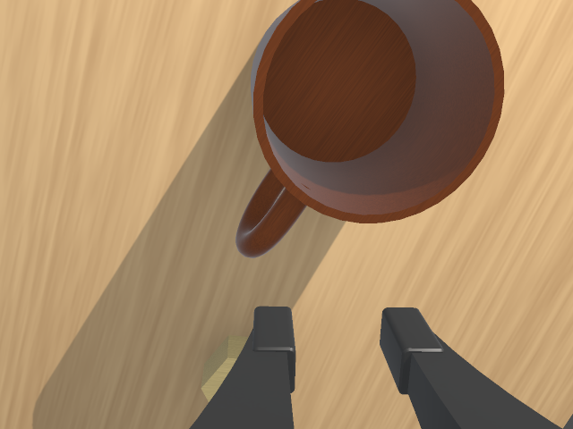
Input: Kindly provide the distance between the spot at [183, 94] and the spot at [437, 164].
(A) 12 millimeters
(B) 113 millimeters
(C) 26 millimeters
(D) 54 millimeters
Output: B
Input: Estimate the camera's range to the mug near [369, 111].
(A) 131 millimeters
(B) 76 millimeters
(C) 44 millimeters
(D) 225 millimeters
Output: D
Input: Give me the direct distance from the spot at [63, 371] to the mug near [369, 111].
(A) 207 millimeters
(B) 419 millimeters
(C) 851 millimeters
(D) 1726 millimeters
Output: A
